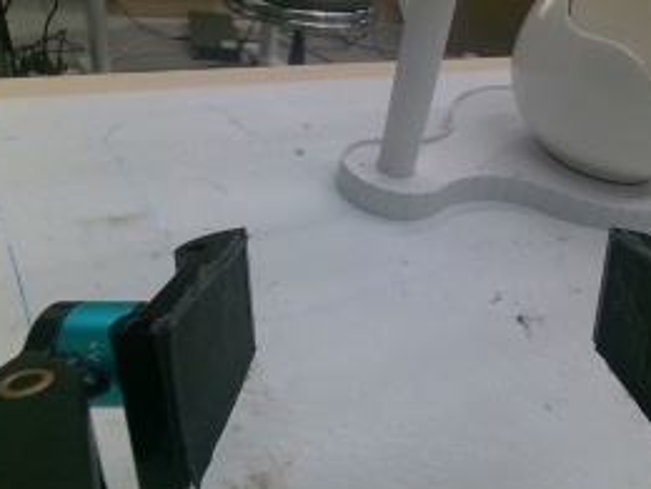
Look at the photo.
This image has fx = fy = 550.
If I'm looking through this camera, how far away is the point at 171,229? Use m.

0.244

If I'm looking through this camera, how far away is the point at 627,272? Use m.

0.094

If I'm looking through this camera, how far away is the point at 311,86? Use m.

0.391

